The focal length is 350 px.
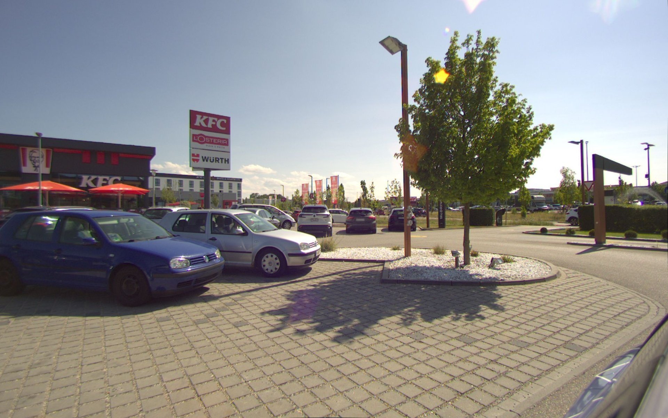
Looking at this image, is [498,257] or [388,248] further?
[388,248]

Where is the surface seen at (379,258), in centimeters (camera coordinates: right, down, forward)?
(134, 138, 925)

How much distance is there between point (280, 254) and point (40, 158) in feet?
99.3

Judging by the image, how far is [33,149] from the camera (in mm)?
27350

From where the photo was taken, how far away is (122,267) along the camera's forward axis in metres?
5.38

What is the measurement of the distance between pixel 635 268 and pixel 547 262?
5.84 ft

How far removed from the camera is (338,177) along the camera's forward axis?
51144mm

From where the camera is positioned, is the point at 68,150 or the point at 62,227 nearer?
the point at 62,227

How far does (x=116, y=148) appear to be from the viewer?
29343mm

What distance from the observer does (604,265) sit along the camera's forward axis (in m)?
8.38

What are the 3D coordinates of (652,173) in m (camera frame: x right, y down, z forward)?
(28.72, -2.66, 30.75)

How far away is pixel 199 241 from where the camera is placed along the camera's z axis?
21.4 ft

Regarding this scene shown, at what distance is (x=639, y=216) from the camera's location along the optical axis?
1939 cm

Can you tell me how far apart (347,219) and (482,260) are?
37.8 feet

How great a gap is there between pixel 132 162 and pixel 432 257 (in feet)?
100

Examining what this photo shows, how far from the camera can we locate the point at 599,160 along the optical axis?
41.9ft

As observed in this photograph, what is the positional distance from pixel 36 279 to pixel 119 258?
1.67 m

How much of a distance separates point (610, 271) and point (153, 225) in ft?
32.3

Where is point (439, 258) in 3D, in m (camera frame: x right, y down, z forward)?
(2.89, 1.36, 9.05)

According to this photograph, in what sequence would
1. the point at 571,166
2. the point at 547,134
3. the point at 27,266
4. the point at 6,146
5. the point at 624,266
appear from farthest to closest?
the point at 571,166, the point at 6,146, the point at 624,266, the point at 547,134, the point at 27,266

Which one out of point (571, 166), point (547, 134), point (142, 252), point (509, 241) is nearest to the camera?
point (142, 252)

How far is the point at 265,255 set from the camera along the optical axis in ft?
24.1
